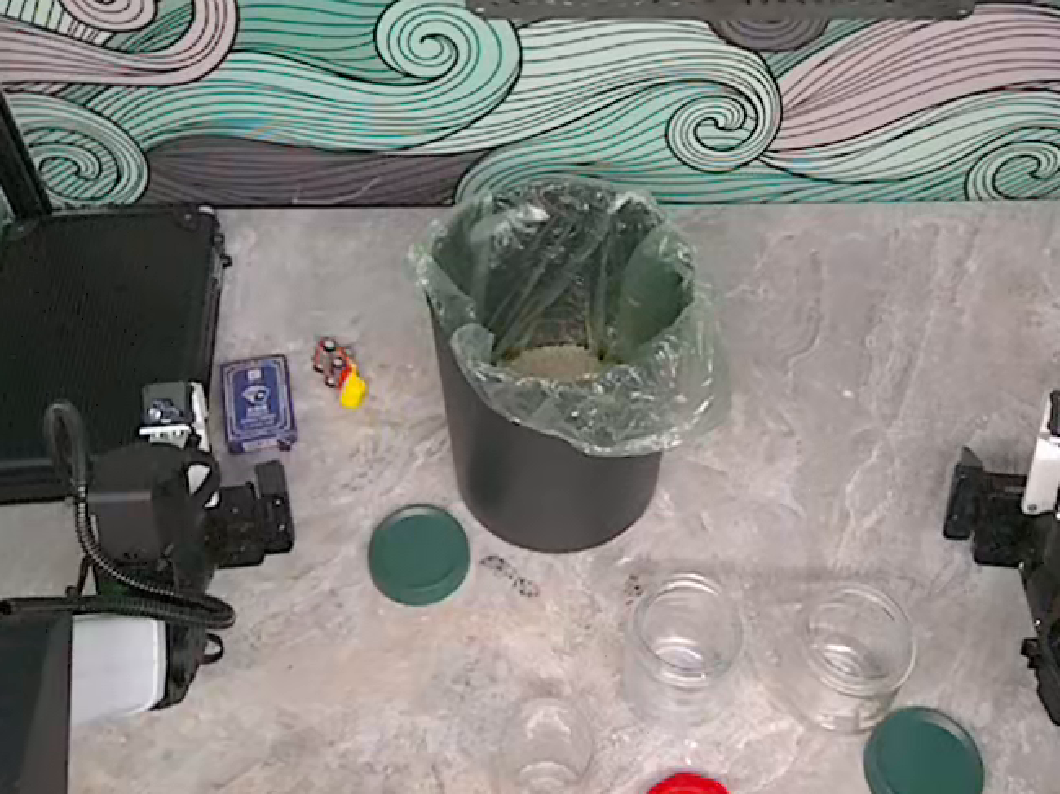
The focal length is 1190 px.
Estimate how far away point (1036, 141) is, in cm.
122.0
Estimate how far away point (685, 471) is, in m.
1.036
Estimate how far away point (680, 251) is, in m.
0.860
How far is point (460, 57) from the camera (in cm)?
114.6
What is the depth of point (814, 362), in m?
1.118
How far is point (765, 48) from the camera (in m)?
1.138
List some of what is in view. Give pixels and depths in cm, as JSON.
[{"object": "clear plastic bin liner", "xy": [579, 315], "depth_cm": 100.9}, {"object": "black trash bin", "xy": [525, 483], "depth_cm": 96.0}]
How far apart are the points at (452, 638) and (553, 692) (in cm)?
9.2
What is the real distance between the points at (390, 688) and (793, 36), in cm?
69.0
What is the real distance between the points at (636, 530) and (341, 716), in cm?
28.0
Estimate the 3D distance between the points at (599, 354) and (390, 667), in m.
0.311
